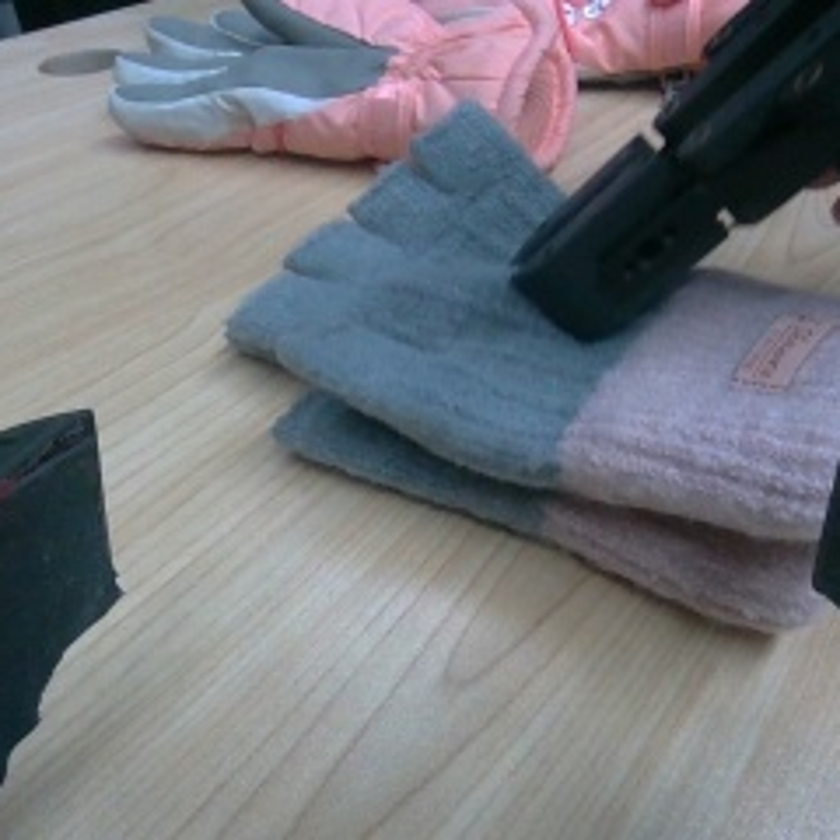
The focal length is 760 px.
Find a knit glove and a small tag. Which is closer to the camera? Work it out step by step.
Knit glove: pixel (313, 78), depth ~ 29.6 cm
Small tag: pixel (796, 334), depth ~ 15.4 cm
Compare the depths: 15.4 < 29.6
Closer to the camera: small tag
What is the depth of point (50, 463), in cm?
8.0
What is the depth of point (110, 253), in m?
0.259
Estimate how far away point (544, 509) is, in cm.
15.8
